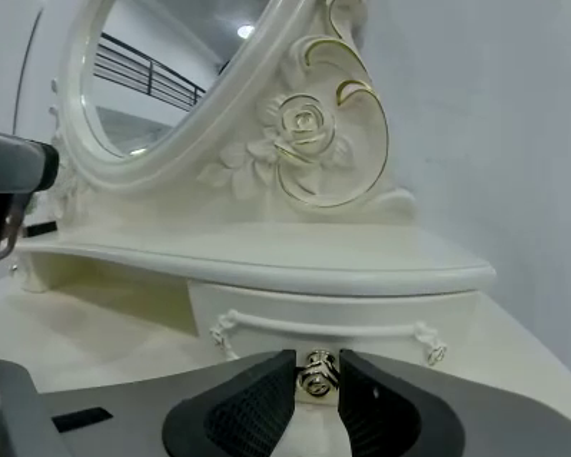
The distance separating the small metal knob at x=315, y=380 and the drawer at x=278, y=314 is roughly 3.9 cm.
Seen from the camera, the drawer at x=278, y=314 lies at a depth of 10.7 cm.
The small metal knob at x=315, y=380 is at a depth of 9.2 cm.
